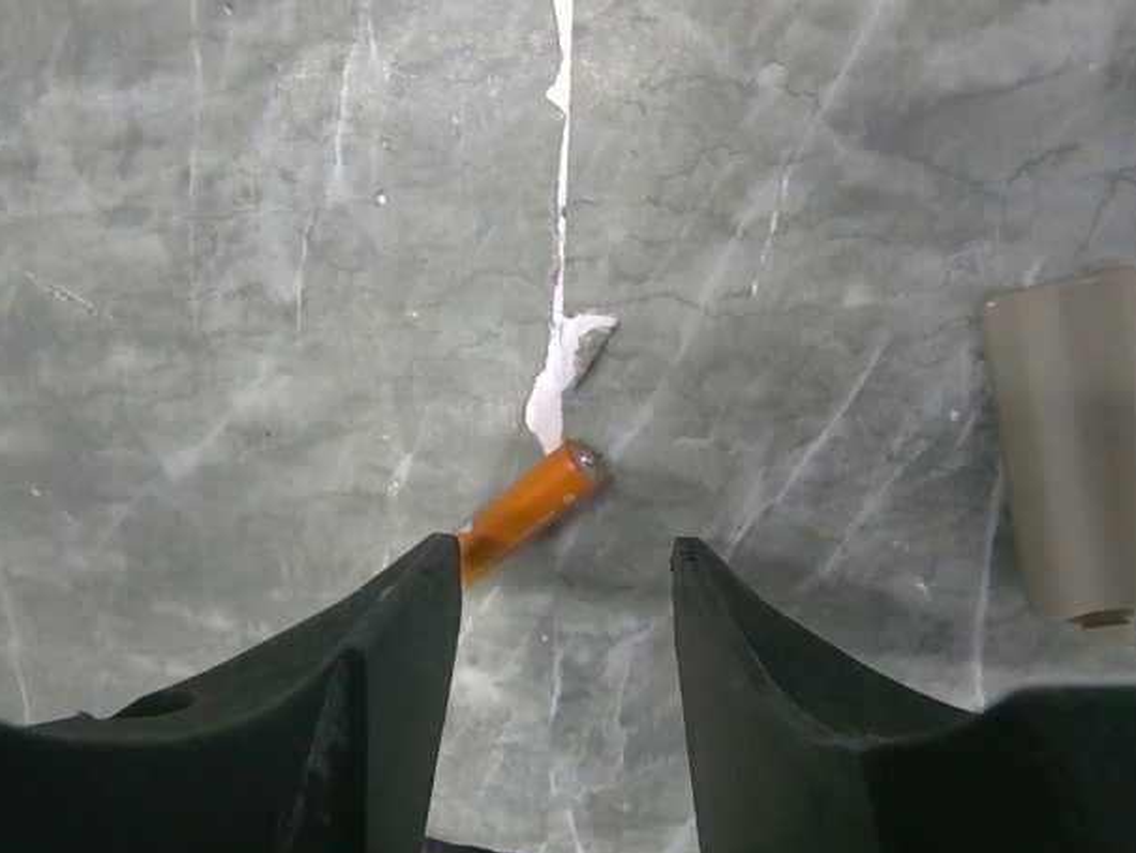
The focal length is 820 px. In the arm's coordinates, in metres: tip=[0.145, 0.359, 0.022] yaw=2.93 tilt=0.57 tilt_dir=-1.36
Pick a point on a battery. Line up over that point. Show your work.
Battery: pixel (564, 478)
Where the gripper would land: (580, 520)
Error right in the picture ~ -0.001 m
Error up in the picture ~ 0.011 m
Picture right, in the arm's axes = (cos(yaw), sin(yaw)) = (cos(2.93), sin(2.93)) = (-0.978, 0.210)
Picture up, in the arm's axes = (-sin(yaw), cos(yaw)) = (-0.210, -0.978)
Move = error right * picture right + error up * picture up = -0.001 * (-0.978, 0.210) + 0.011 * (-0.210, -0.978) = (-0.001, -0.011) m
Goal = tip + move = (0.145, 0.359) + (-0.001, -0.011) = (0.144, 0.348) m
Length of the move = sqrt((-0.001)**2 + (-0.011)**2) = 0.011 m
Lined up before the move (within 0.02 m)? 0.011 < 0.02, so yes
